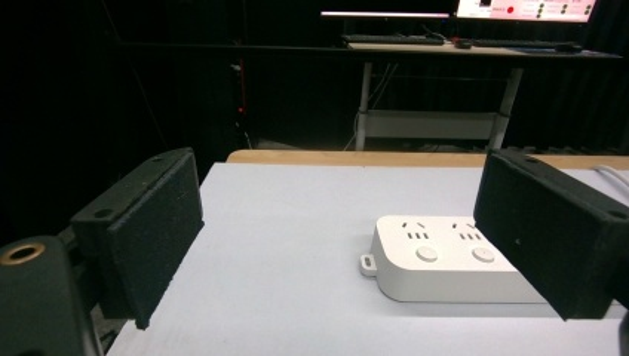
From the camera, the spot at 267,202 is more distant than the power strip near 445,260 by 12.4 centimeters.
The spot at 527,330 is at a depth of 21.5 centimeters.
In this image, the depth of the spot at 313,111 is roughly 213.7 centimeters.
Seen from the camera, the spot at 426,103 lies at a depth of 224.1 centimeters.
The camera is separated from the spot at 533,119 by 247.8 centimeters.
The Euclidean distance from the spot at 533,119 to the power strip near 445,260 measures 280.6 centimeters.
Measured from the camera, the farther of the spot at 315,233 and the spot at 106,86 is the spot at 106,86.
